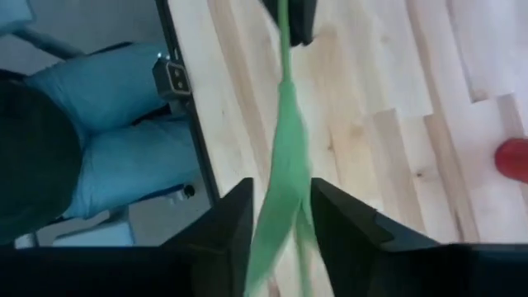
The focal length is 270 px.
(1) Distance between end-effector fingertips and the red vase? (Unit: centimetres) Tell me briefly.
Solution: Around 33.9 centimetres, I'd say.
